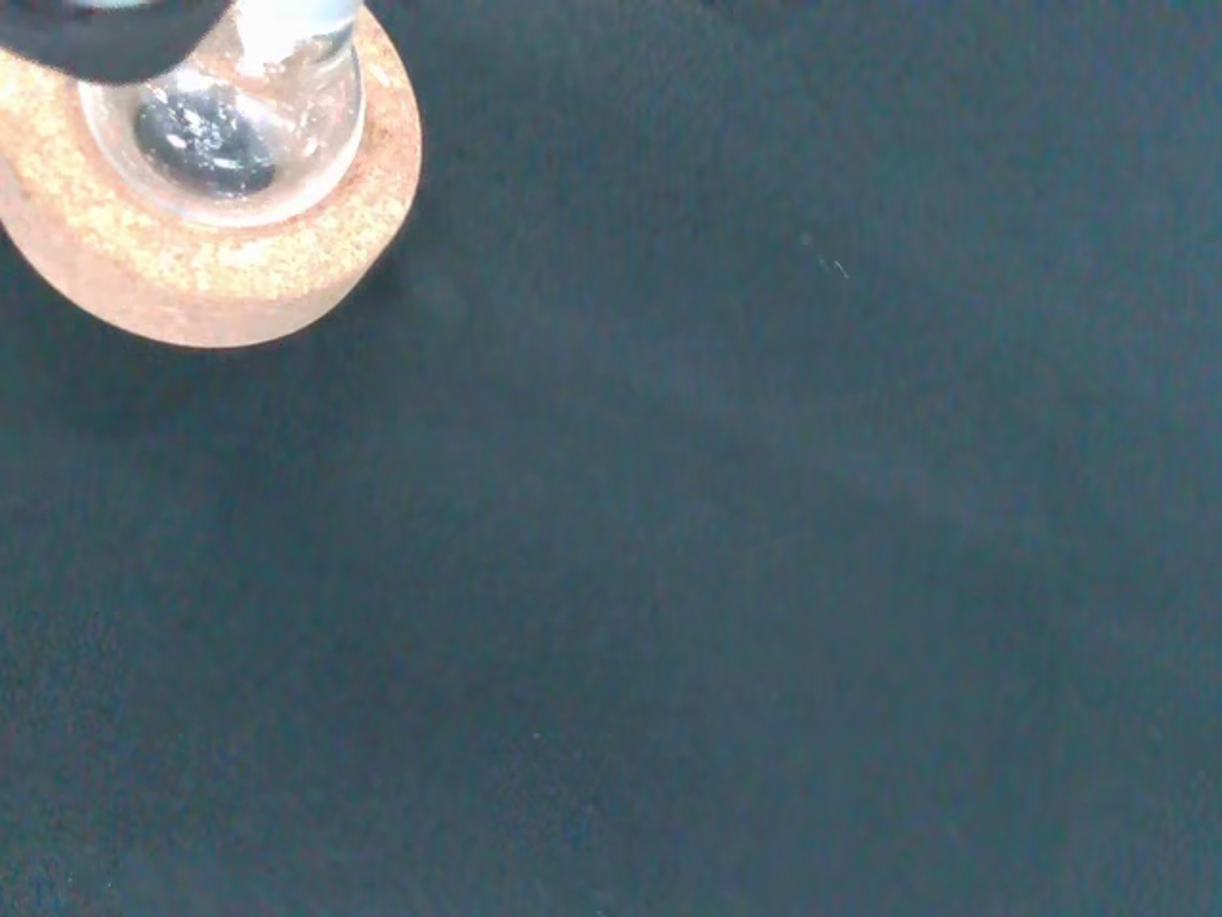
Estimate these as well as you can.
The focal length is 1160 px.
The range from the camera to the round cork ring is 8.1 inches.
